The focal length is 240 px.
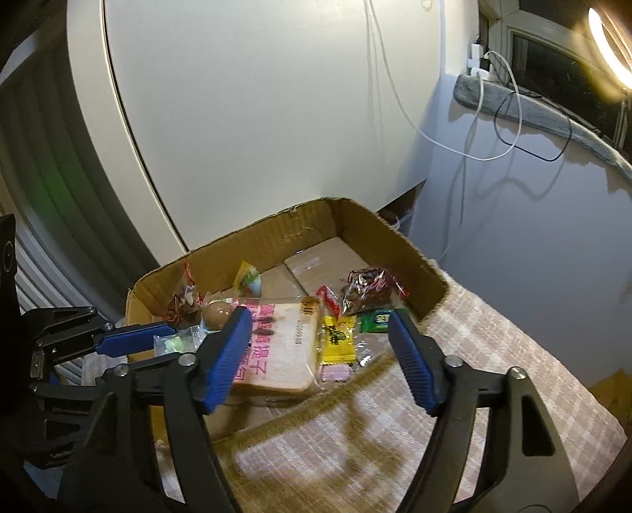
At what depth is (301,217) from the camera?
269 mm

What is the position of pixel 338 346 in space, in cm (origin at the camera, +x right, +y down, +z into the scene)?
(1.7, 8.0, 19.2)

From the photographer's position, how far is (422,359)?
2.90 inches

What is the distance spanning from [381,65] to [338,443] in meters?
0.502

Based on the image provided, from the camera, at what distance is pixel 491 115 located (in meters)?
0.382

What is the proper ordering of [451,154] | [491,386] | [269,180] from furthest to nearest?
1. [451,154]
2. [269,180]
3. [491,386]

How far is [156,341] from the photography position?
122 millimetres

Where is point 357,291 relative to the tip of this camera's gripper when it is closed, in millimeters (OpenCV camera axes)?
(34, 0, 80)

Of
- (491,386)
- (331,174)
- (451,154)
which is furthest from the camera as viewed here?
(451,154)

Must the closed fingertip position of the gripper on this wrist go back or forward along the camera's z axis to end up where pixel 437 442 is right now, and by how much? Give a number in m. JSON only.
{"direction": "back", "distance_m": 0.089}

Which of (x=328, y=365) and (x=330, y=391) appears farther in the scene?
(x=328, y=365)

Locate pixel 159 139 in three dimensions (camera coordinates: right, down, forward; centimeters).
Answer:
(-16.2, -11.3, 19.1)

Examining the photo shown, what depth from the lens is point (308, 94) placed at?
10.89 inches

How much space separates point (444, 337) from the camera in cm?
20.1

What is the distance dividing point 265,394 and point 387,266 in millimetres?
165

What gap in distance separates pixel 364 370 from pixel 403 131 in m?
0.475

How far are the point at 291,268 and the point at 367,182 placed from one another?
0.927 feet

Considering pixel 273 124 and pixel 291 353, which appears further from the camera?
pixel 273 124

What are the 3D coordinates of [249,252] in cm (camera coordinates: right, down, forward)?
(-7.4, 0.2, 25.4)

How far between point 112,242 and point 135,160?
8.61 inches

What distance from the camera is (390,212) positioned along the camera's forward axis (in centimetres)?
70.9

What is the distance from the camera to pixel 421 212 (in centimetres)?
72.7

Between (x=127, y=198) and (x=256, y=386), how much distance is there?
218 millimetres

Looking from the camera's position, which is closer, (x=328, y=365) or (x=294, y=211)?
(x=328, y=365)

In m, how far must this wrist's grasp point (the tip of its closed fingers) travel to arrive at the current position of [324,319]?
0.076

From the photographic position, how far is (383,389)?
0.583 ft

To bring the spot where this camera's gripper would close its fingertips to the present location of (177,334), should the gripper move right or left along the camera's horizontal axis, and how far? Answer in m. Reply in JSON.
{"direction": "left", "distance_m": 0.091}
